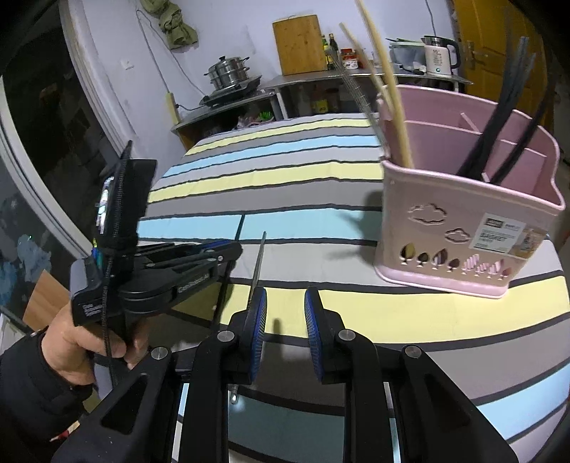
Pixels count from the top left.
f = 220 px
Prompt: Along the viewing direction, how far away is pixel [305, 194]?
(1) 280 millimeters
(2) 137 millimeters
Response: 1

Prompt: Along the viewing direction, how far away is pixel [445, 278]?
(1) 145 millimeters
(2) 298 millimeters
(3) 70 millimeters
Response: 1

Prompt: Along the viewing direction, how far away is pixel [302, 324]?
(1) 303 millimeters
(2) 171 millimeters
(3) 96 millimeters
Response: 2

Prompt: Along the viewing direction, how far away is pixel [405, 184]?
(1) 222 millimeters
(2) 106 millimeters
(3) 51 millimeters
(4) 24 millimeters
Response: 2

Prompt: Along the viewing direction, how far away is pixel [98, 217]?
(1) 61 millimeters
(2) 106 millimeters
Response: 2

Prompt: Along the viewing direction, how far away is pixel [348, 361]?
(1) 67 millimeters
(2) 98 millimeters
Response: 1

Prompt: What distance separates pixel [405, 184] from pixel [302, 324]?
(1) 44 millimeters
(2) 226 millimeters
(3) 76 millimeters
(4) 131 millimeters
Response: 4

